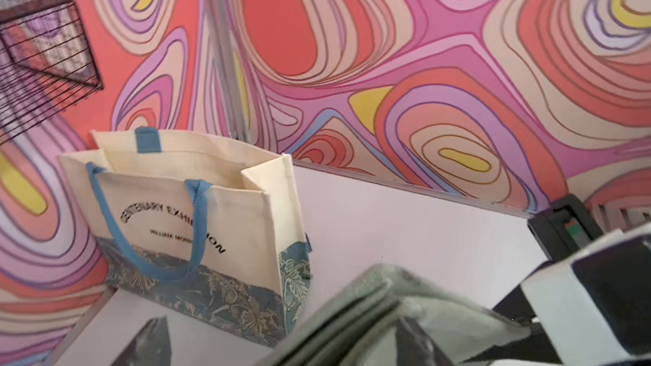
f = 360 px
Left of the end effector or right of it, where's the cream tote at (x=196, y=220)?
Left
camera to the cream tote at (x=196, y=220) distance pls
~0.431 meters
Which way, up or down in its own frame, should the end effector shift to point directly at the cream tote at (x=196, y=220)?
Down
